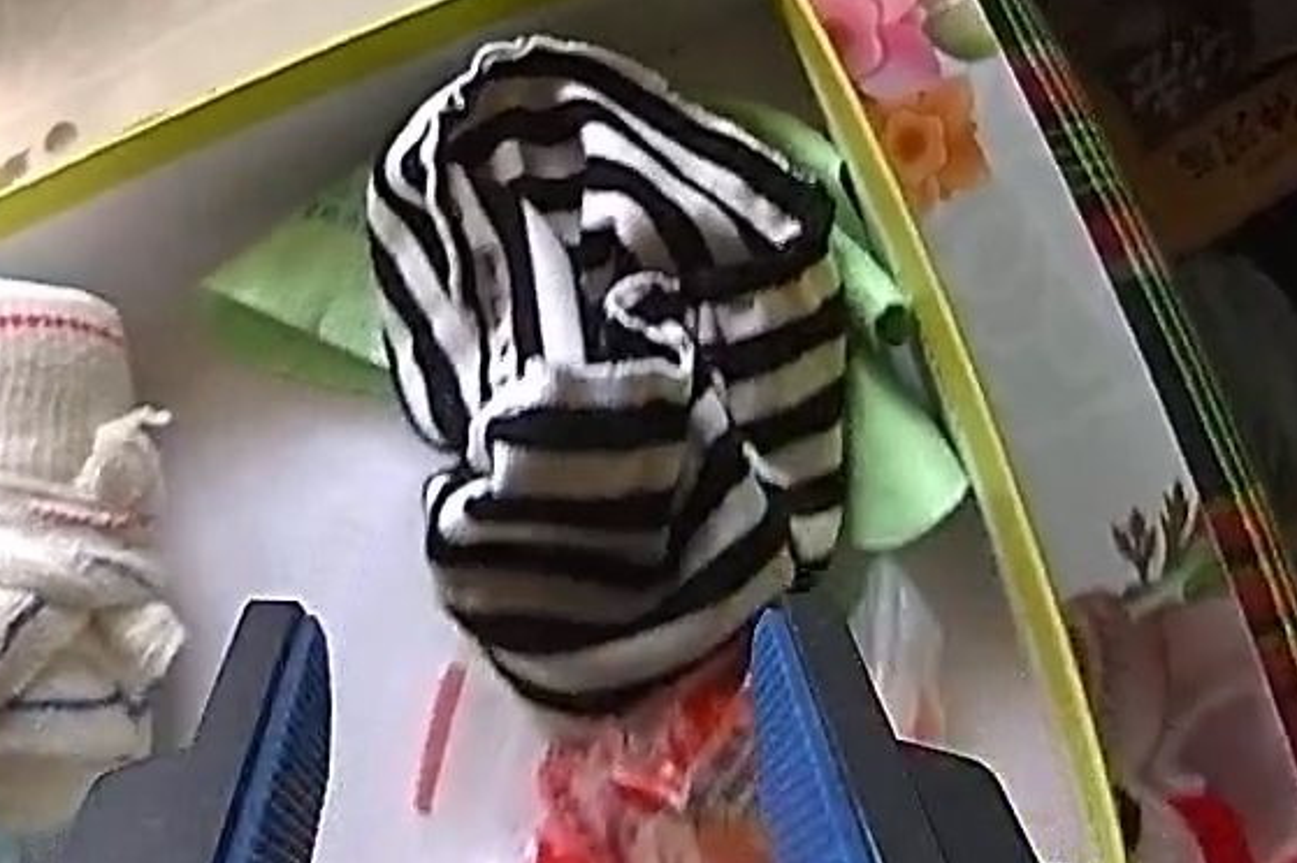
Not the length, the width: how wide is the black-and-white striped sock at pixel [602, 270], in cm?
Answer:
about 6.1 cm
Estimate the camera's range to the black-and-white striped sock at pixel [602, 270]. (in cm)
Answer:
about 18.5 cm
